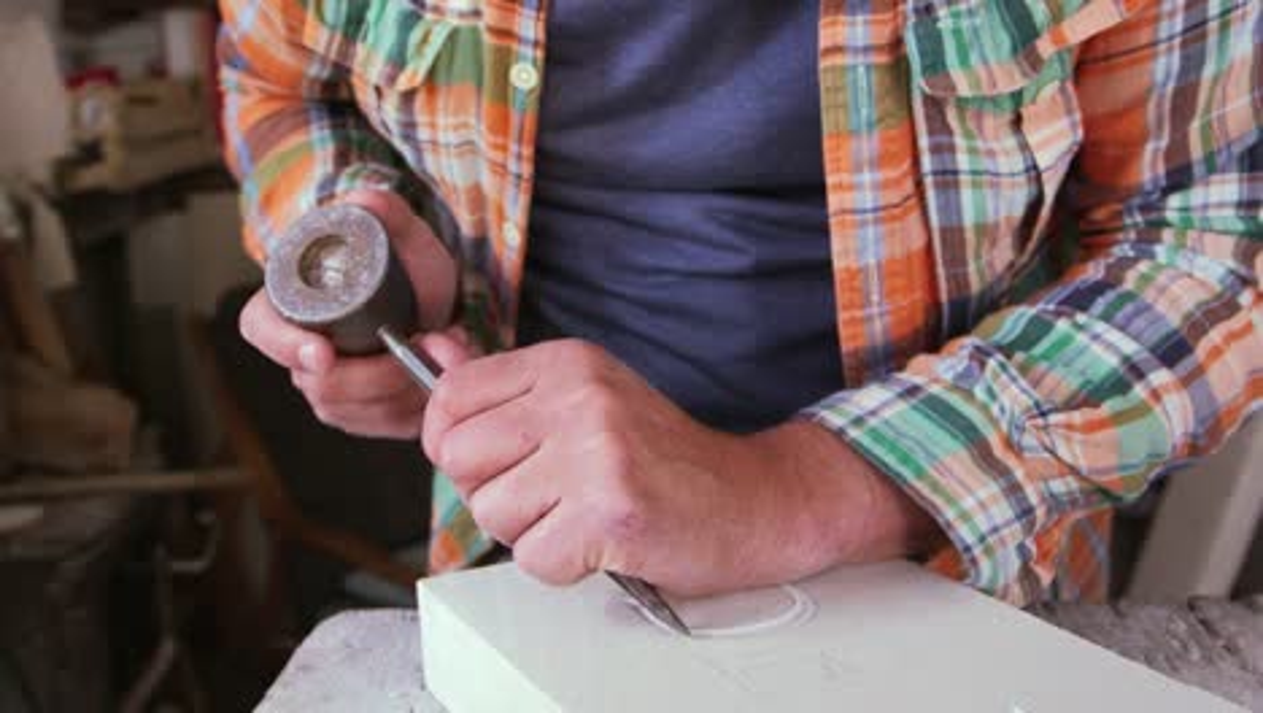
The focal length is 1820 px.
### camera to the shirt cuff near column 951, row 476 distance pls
It's roughly 63.5 cm from the lens.

